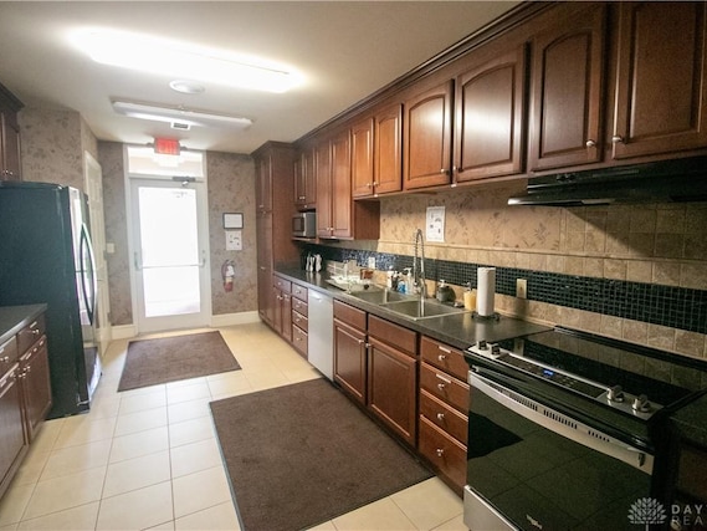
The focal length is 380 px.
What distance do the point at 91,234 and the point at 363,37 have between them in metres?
3.23

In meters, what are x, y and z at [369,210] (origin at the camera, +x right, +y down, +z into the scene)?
(0.16, -0.51, 3.59)

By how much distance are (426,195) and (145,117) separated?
98.7 inches

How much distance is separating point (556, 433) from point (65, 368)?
331 centimetres

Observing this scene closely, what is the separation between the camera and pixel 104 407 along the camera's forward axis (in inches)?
124

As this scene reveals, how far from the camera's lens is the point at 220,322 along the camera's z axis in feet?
18.5

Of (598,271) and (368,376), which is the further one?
(368,376)

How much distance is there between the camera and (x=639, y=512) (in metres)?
1.14

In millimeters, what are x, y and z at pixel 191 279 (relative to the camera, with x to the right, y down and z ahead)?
(-2299, 195, 5578)

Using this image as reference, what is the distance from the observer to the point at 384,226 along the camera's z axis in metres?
3.59

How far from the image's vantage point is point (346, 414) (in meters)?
2.95

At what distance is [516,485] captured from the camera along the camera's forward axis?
61.6 inches

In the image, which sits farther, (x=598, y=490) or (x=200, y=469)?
(x=200, y=469)

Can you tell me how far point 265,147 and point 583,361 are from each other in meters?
4.41

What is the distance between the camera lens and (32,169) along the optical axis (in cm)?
346

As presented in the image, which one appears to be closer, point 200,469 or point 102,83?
point 200,469

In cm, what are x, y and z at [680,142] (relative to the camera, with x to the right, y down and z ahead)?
(112, -42, 126)

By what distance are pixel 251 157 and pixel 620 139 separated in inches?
198

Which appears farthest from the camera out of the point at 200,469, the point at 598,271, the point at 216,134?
the point at 216,134

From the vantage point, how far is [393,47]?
86.6 inches

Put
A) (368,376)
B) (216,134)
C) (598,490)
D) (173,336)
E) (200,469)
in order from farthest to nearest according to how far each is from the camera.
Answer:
(173,336), (216,134), (368,376), (200,469), (598,490)

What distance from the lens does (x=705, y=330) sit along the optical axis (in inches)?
58.8

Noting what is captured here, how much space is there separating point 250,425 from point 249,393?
1.86ft
